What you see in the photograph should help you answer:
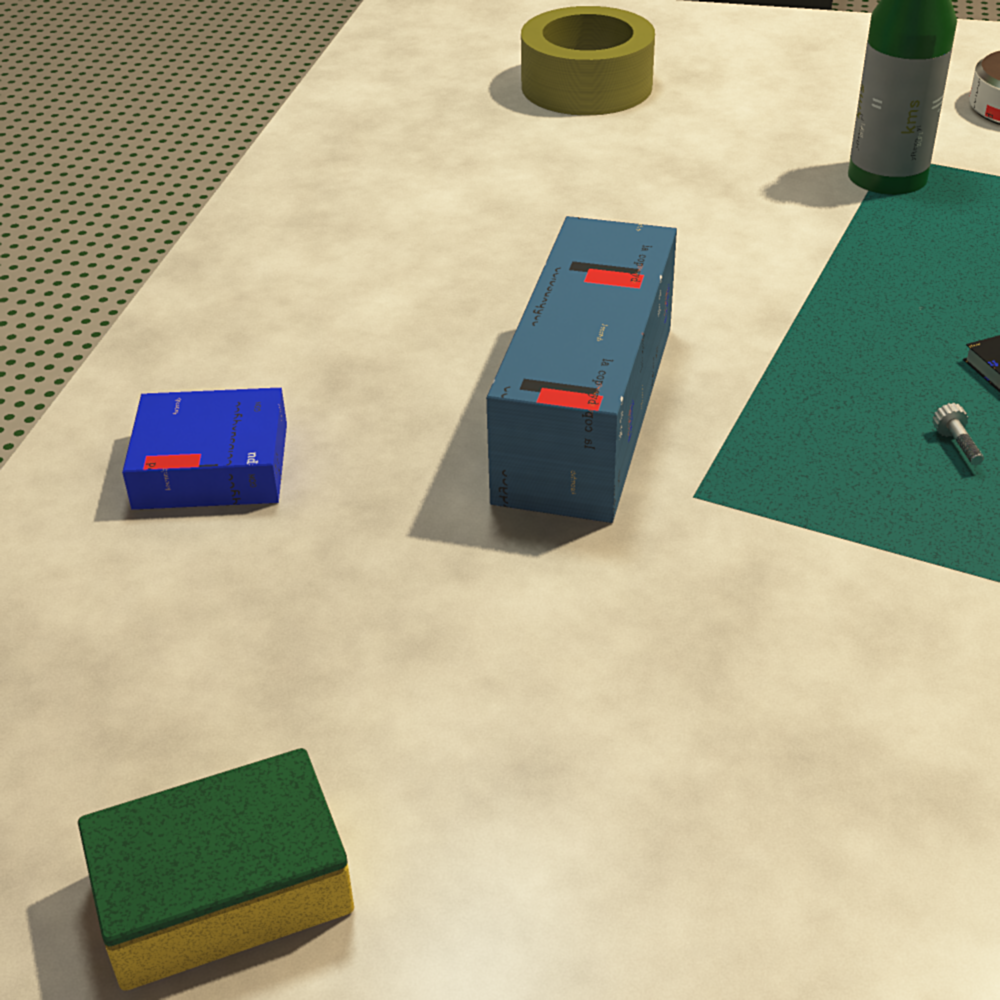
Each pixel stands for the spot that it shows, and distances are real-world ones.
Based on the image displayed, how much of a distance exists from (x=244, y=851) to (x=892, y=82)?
0.727 metres

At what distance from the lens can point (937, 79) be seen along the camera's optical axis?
40.54 inches

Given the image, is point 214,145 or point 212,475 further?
point 214,145

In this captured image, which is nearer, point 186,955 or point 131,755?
point 186,955

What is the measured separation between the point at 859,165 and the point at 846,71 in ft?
0.675

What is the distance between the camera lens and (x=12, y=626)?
2.478 feet

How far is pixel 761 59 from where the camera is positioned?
4.172 feet

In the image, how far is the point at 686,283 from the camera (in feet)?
3.265

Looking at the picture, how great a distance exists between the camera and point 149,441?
0.825 meters

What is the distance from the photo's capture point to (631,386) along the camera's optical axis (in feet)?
2.617

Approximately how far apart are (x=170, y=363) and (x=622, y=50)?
0.482 metres

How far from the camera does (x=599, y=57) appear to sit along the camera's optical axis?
3.828 feet

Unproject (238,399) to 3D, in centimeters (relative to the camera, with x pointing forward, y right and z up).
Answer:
(85.4, -15.4, 5.9)

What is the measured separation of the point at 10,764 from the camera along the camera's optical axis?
685mm

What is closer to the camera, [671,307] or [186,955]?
[186,955]

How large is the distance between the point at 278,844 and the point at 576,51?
78.3 centimetres

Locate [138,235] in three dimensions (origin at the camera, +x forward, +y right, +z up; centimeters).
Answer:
(259.0, -64.6, 47.2)
